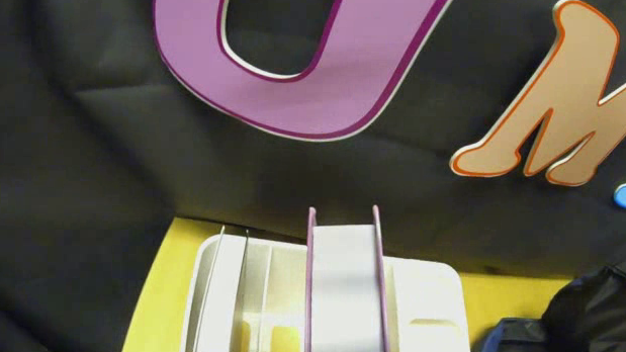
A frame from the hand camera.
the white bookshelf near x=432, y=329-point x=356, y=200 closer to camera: white bookshelf near x=432, y=329
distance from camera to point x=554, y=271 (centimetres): 64.0
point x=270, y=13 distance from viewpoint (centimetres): 26.0
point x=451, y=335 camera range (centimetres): 33.1
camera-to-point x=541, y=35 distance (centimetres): 25.3
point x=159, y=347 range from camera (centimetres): 35.6
